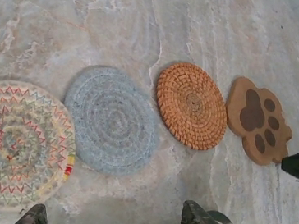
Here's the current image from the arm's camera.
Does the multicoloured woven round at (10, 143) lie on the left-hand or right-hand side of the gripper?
Left.

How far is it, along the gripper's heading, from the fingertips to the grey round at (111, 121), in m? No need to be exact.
0.20 m.

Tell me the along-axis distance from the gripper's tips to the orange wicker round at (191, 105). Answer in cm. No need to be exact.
27 cm.

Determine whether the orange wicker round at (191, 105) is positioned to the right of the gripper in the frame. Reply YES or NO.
YES.

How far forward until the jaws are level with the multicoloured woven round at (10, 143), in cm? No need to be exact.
15 cm.

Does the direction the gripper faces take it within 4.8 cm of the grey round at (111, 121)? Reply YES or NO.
NO.

